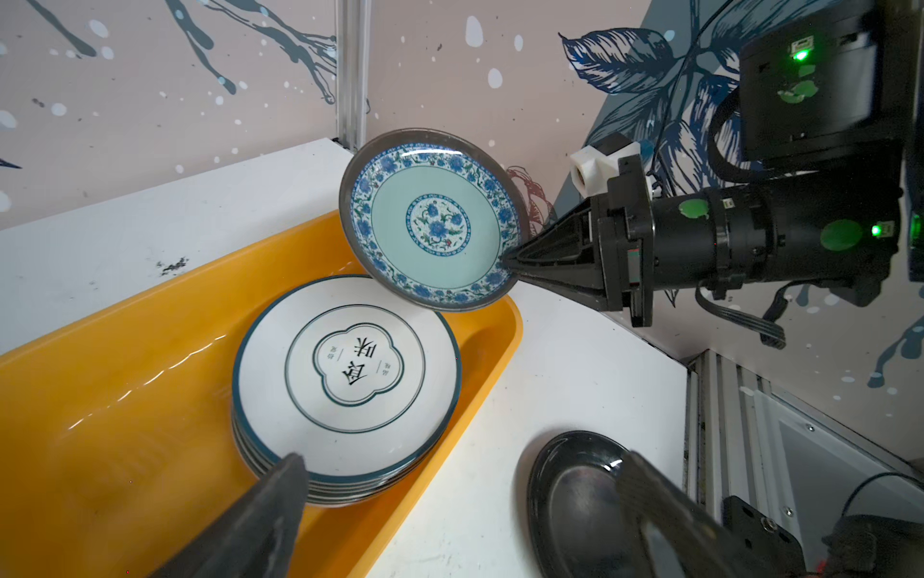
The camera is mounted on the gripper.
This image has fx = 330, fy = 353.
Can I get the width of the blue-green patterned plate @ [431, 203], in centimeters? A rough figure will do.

14 centimeters wide.

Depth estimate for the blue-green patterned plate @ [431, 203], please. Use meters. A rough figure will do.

Looks like 0.27 meters.

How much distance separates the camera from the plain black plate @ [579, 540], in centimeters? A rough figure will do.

Its depth is about 28 centimeters.

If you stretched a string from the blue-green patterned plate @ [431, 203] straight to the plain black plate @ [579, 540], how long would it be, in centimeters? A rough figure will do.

29 centimeters

